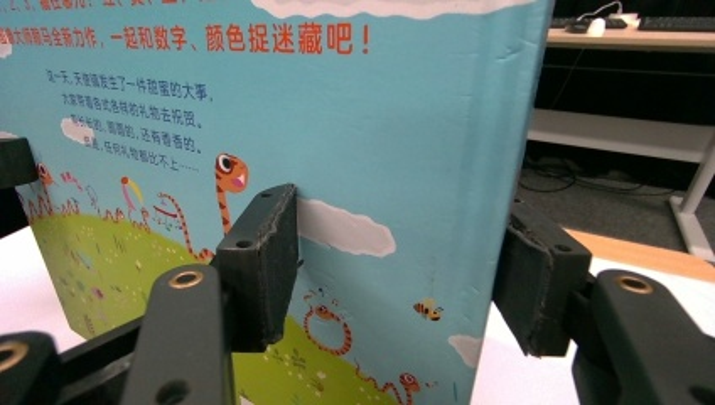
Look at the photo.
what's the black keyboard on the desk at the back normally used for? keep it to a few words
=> typing on a computer
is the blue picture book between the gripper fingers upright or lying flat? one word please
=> upright
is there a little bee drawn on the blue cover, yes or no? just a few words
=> yes, there is
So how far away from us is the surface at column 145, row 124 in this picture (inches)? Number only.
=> 5.2
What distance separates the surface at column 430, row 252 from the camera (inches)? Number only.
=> 3.2
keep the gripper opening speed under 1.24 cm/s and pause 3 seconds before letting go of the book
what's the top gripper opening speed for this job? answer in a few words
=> 1.24 cm/s
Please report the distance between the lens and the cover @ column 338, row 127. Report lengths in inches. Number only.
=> 3.2
